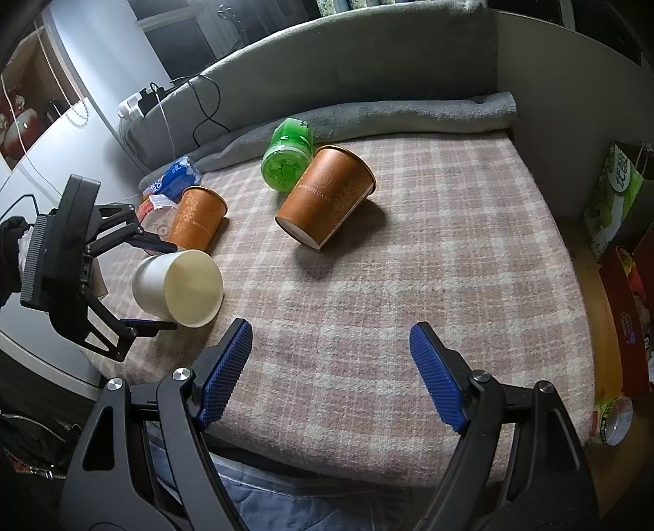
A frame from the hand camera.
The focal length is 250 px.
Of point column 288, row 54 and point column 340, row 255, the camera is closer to point column 340, row 255.
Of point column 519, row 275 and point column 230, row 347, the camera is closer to point column 230, row 347.
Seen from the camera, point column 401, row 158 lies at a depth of 29.4 cm.
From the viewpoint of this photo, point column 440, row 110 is 27.2 cm away.
